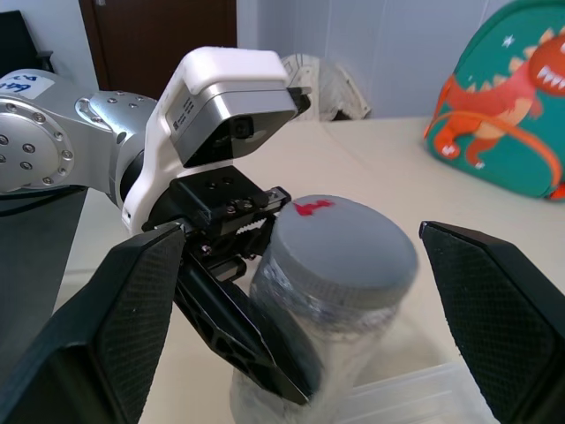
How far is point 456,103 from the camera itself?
548 millimetres

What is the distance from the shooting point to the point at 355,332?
10.9 centimetres

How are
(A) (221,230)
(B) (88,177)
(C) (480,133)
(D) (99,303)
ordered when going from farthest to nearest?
(C) (480,133), (B) (88,177), (A) (221,230), (D) (99,303)

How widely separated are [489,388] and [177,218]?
13.2cm

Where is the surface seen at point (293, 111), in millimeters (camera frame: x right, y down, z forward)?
(6, -41, 145)

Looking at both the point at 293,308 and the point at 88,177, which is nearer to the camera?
the point at 293,308

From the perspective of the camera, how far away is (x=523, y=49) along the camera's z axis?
0.488 metres

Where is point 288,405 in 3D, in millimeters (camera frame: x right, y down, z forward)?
(4, 75, 130)

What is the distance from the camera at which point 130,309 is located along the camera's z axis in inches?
2.60

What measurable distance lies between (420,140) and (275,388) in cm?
62.9

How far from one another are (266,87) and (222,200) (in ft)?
0.174

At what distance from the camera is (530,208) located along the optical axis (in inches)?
18.31

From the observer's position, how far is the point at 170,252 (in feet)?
0.296

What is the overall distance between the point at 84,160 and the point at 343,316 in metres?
0.176

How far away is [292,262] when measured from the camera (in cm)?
10.6

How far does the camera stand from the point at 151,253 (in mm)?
78

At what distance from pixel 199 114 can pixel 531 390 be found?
123mm

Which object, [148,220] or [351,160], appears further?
[351,160]

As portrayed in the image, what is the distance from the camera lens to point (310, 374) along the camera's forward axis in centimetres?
11.5

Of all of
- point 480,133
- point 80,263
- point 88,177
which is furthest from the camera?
point 480,133

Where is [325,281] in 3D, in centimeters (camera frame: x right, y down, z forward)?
(1.4, 2.1, 10.1)

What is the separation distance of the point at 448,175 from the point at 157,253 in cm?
54.0

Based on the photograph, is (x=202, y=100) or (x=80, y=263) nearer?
(x=202, y=100)
